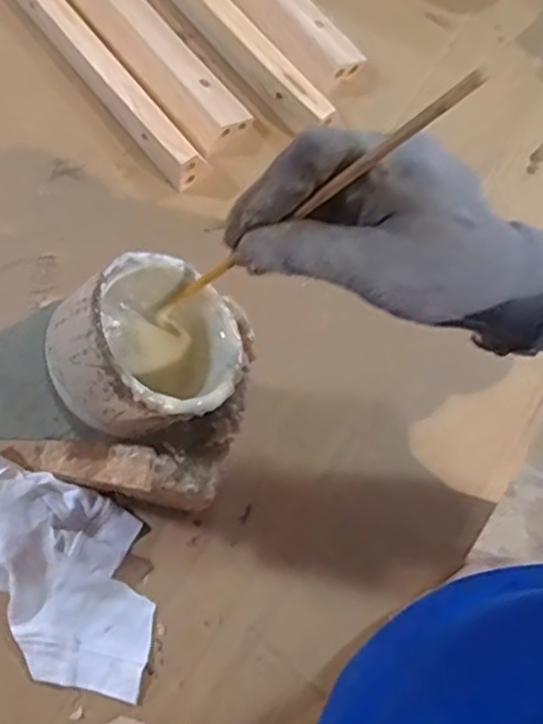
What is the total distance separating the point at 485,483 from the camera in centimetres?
51.6

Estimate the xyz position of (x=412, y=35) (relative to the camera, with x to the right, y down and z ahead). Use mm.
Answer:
(115, -279, 632)

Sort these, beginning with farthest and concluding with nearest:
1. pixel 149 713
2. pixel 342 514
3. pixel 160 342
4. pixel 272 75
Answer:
1. pixel 272 75
2. pixel 342 514
3. pixel 149 713
4. pixel 160 342

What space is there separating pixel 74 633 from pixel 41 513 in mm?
83

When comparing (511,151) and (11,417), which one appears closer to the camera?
(11,417)

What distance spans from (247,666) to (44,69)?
0.503 meters

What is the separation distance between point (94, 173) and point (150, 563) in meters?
0.314

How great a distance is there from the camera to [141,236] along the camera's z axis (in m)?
0.539

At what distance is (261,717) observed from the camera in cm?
44.3

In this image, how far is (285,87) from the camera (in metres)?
0.558

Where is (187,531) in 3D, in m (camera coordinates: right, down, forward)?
(-0.061, 0.119, 0.469)

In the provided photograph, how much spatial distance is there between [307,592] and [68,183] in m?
0.365

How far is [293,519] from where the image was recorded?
487mm

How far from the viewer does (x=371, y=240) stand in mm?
281

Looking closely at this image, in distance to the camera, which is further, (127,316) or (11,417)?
(127,316)

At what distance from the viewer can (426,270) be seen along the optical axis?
281 millimetres

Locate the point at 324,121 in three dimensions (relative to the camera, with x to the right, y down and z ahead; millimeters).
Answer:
(37, -184, 553)

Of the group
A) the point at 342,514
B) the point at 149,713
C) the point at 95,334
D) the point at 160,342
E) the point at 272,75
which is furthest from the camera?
the point at 272,75

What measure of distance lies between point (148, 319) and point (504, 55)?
17.54 inches

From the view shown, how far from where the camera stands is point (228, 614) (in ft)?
1.513

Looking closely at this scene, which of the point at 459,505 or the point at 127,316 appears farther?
the point at 459,505

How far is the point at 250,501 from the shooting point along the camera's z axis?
1.584ft

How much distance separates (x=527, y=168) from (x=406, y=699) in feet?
1.415
